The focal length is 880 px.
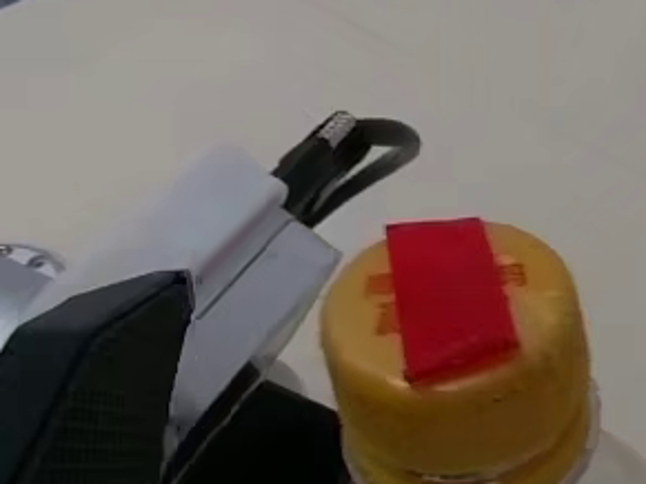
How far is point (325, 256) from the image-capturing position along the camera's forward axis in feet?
0.532

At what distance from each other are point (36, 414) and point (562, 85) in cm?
40.9

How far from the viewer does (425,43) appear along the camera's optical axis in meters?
0.500

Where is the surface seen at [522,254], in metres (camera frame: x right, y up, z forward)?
(0.022, -0.001, 0.096)

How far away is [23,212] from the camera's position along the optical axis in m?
0.462

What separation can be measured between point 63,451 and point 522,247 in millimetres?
52

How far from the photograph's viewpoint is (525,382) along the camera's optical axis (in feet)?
0.280

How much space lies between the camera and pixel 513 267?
0.093 m

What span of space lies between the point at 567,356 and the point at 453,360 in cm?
1.2

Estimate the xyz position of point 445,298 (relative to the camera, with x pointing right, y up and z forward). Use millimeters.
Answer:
(13, -6, 91)

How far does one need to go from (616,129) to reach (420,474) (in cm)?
34.7

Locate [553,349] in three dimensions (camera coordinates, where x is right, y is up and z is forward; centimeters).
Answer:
(2.3, -1.1, 8.7)

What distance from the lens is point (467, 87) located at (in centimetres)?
45.7

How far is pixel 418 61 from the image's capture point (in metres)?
0.487

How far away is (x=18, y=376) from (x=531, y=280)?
1.98 inches

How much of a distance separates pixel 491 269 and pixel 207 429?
85 millimetres

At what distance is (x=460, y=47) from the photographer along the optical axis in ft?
1.608

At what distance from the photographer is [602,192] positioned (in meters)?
0.374
